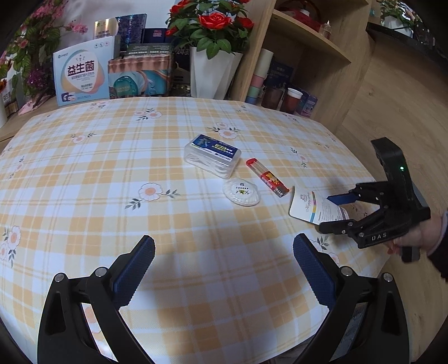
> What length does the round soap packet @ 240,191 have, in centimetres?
Approximately 5.3 cm.
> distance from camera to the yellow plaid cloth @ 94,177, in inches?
Approximately 7.7 in.
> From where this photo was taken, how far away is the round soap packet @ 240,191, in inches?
Approximately 8.8 in.
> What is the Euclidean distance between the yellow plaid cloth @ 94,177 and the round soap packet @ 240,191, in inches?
Approximately 8.2 in.
